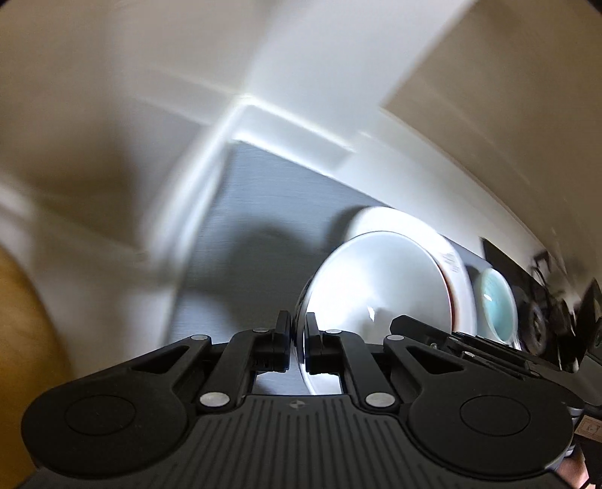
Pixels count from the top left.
**Question:** the depth at the pale blue bowl at (497, 297)? Give it in mm.
**Answer:** about 393 millimeters

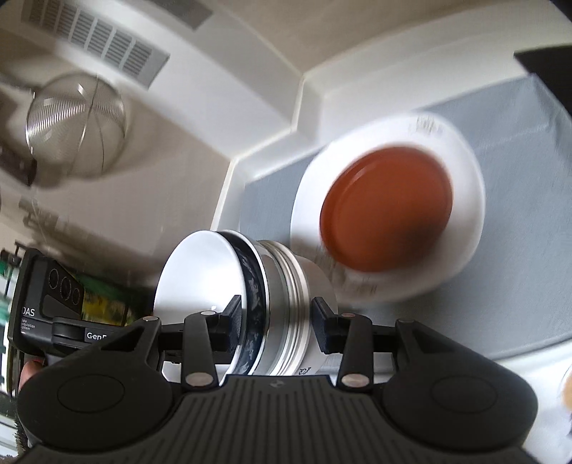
**Question:** the depth at point (485, 188)? Give it in mm.
**Answer:** about 192 millimeters

